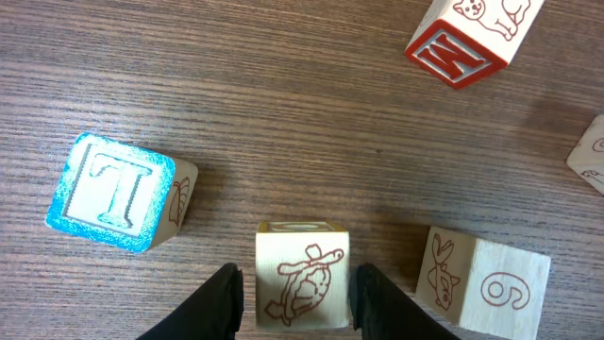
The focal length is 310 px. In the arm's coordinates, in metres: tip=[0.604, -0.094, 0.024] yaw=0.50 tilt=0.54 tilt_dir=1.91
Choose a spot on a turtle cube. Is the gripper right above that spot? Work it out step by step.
Turtle cube: at (302, 289)
Where the gripper would land: (300, 279)
Error right in the picture ≈ 0.000 m
Error up in the picture ≈ -0.002 m
Picture right, in the arm's axes = (cos(yaw), sin(yaw)) = (cos(0.50), sin(0.50)) = (0.878, 0.479)
Picture up, in the arm's axes = (-sin(yaw), cos(yaw)) = (-0.479, 0.878)
Move = error right · picture right + error up · picture up = 0.000 · (0.878, 0.479) + (-0.002) · (-0.479, 0.878) = (0.001, -0.002) m
New position = tip + move = (0.604, -0.094) + (0.001, -0.002) = (0.605, -0.096) m
Length of the move = √(0.001² + (-0.002)²) = 0.002 m
Lined up (within 0.02 m)? 0.002 < 0.02, so yes
